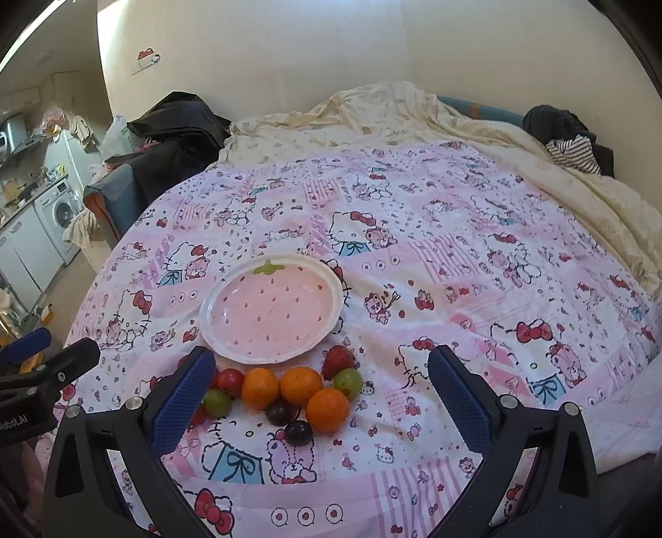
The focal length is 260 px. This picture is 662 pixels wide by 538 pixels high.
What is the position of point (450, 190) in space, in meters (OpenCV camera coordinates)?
(0.282, -0.185, 0.545)

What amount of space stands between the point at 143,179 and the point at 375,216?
658 mm

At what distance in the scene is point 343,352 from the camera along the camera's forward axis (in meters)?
0.26

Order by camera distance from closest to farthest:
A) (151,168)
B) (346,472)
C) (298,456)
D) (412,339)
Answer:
(346,472), (298,456), (412,339), (151,168)

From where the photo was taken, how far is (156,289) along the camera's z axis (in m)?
0.37

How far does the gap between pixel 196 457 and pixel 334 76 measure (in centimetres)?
180.1

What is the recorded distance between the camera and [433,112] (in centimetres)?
110.2

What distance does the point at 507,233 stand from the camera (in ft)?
1.29

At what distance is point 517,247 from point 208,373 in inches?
18.44

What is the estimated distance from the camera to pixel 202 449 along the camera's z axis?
177 mm

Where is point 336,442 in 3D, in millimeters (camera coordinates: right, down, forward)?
(6, 157, 197)

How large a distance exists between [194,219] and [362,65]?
1515 mm

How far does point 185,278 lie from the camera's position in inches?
15.11

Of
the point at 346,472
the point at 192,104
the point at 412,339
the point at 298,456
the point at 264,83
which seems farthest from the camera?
the point at 264,83

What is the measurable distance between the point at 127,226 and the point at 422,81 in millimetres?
1760

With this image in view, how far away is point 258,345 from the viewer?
12.11 inches

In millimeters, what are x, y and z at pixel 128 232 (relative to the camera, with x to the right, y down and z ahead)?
(-454, -86, 447)

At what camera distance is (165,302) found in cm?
35.5

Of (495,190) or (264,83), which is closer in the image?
(495,190)

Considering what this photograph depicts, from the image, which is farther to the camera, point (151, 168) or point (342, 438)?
point (151, 168)

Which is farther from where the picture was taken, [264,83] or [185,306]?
[264,83]

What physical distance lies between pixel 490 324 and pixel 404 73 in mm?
1804

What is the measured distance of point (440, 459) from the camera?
16.7 centimetres
